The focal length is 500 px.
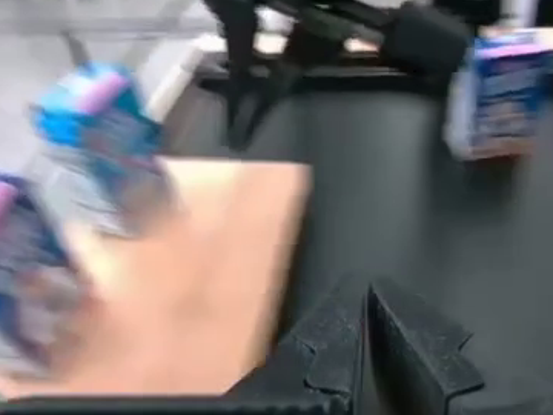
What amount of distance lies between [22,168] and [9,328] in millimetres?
2002

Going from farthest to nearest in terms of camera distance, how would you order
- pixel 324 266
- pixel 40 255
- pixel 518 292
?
pixel 324 266
pixel 518 292
pixel 40 255

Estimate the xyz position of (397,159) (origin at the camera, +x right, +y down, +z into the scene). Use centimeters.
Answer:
(13.4, -5.3, 54.0)

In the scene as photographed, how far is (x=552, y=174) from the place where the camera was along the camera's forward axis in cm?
48.6

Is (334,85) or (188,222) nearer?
(188,222)

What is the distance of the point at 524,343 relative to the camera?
0.360m

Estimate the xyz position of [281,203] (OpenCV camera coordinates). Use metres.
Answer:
(0.006, -0.003, 0.448)

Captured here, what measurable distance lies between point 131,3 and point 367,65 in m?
3.077

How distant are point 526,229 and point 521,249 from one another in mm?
26

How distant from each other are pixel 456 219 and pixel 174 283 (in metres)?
0.264

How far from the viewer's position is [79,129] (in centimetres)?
36.6

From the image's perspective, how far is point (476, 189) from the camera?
19.18 inches

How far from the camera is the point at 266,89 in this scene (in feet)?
0.835

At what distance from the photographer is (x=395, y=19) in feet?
0.776

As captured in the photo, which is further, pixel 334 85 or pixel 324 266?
pixel 334 85

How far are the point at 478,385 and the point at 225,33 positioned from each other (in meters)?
0.219

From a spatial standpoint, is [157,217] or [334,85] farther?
[334,85]

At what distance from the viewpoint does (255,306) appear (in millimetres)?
369

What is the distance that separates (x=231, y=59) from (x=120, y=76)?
183 millimetres

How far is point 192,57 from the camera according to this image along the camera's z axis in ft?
2.450

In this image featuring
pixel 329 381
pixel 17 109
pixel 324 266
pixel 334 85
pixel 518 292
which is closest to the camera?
pixel 329 381

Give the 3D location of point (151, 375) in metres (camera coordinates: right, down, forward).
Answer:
(-0.083, 0.113, 0.340)

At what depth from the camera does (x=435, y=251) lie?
0.437 metres
